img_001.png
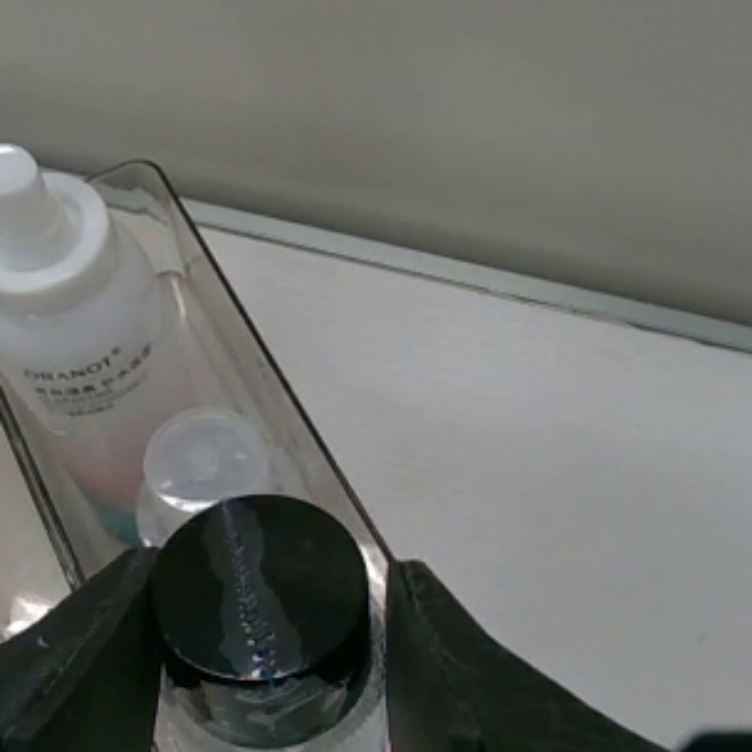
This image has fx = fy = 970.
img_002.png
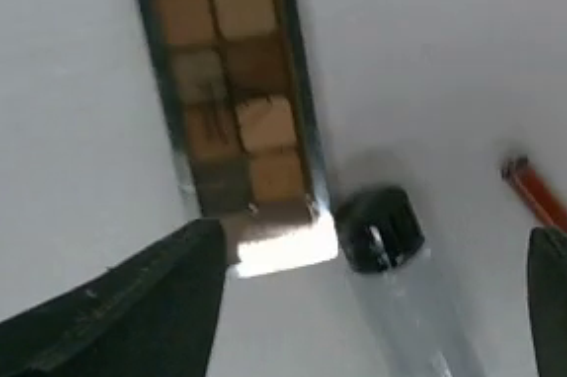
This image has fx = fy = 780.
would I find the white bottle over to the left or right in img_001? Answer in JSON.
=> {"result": "left"}
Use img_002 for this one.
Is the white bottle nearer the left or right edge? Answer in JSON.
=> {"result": "right"}
